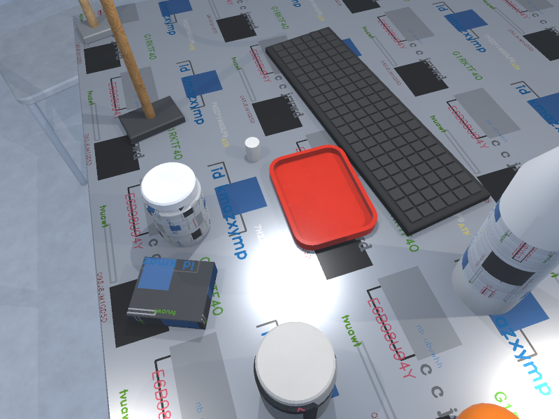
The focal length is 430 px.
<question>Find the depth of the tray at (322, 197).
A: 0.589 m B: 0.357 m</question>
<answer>A</answer>
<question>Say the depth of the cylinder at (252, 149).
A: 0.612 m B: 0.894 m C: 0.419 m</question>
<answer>A</answer>
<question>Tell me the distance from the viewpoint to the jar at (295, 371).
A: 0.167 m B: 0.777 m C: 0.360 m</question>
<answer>C</answer>
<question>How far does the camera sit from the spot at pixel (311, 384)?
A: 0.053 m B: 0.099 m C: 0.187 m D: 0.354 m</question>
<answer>D</answer>
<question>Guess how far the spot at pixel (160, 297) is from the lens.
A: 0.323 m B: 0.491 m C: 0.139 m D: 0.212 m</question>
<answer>B</answer>
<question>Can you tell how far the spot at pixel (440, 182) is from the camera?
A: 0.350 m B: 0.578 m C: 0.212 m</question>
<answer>B</answer>
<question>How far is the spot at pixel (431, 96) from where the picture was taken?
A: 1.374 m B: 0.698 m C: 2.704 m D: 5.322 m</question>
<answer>B</answer>
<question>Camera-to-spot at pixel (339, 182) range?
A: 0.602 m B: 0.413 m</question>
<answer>A</answer>
